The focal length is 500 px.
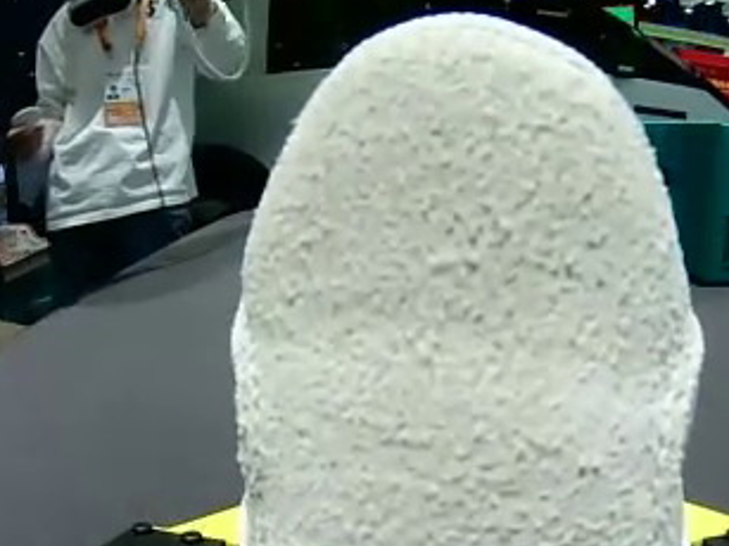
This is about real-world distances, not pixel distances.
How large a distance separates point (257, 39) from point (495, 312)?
9.344 ft

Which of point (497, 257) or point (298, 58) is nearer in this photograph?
point (497, 257)

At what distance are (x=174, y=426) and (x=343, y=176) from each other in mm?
205

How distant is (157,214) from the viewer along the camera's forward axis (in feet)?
3.257

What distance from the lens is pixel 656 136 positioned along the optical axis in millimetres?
429

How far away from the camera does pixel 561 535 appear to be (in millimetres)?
46

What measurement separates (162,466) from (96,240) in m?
0.873

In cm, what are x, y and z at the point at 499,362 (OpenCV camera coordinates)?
(1.4, 0.9, 5.2)

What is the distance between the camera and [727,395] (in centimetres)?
19.1

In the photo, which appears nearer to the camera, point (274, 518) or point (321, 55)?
point (274, 518)

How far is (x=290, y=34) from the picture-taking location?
249.4 cm

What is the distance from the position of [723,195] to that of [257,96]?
255.6 centimetres

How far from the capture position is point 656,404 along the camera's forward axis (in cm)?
5.0

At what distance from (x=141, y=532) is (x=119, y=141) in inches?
40.00

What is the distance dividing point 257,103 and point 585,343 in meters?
2.755

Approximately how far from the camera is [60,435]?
220 mm

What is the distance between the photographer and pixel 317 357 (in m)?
0.058

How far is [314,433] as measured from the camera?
56 millimetres

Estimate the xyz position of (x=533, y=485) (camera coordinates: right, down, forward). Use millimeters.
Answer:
(17, 23, 48)

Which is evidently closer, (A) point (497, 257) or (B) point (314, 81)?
(A) point (497, 257)

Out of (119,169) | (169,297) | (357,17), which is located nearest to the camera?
(169,297)

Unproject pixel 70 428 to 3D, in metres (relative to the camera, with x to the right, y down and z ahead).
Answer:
(-0.161, 0.076, 0.227)

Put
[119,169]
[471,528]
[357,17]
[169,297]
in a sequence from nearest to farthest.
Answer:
[471,528] → [169,297] → [119,169] → [357,17]
